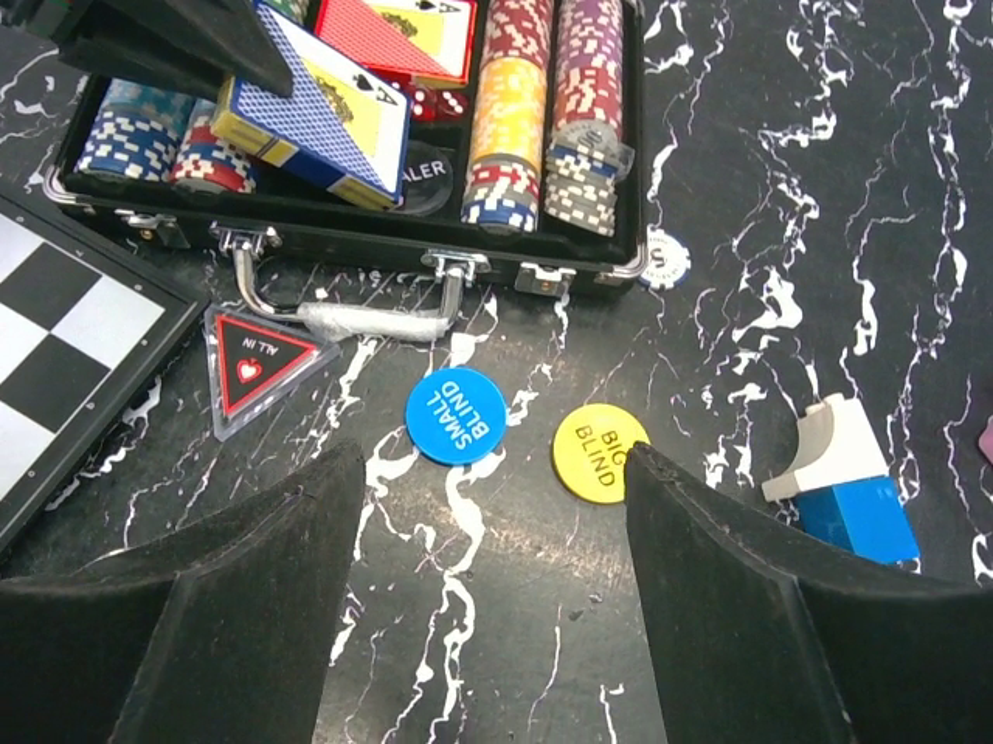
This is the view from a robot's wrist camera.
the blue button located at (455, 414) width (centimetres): 5.0
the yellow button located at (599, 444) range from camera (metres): 0.305
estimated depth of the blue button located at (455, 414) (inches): 11.9
